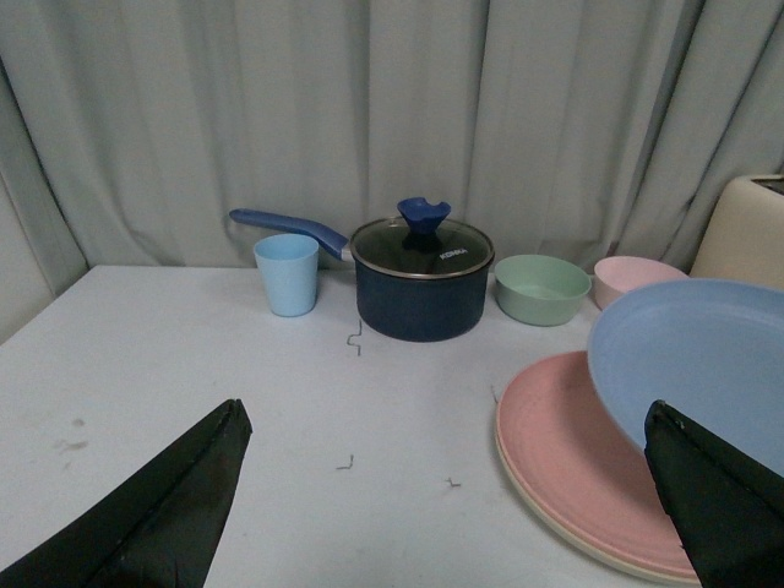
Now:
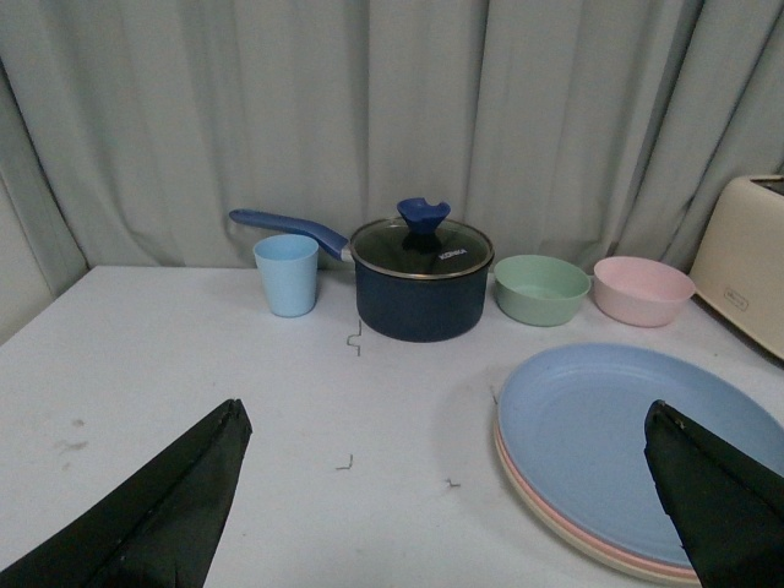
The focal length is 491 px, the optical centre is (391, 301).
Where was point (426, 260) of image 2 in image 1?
[427, 259]
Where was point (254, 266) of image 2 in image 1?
[254, 265]
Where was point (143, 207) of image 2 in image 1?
[143, 207]
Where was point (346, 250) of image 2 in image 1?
[346, 250]
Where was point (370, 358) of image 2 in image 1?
[371, 358]
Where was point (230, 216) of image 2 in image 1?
[231, 215]
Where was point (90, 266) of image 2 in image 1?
[89, 265]
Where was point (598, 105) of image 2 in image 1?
[599, 105]
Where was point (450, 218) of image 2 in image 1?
[450, 218]
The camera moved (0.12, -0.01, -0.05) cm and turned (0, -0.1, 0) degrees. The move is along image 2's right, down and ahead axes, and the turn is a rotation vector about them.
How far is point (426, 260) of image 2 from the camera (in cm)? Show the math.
Match in image 1: (427, 259)
Lens distortion: small
With the camera's turn undone = (427, 259) rotated by (0, 0.1, 0) degrees = (428, 259)
Shift in x = 428 - 426 = 2 px, too small to triangulate
Depth by eye ≈ 53.0 cm
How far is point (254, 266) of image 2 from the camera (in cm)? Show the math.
Match in image 1: (254, 265)
Lens distortion: small
With the camera's turn undone = (254, 265) rotated by (0, 0.1, 0) degrees = (255, 265)
Shift in x = 255 - 254 = 1 px, too small to triangulate
Depth by eye ≈ 70.2 cm
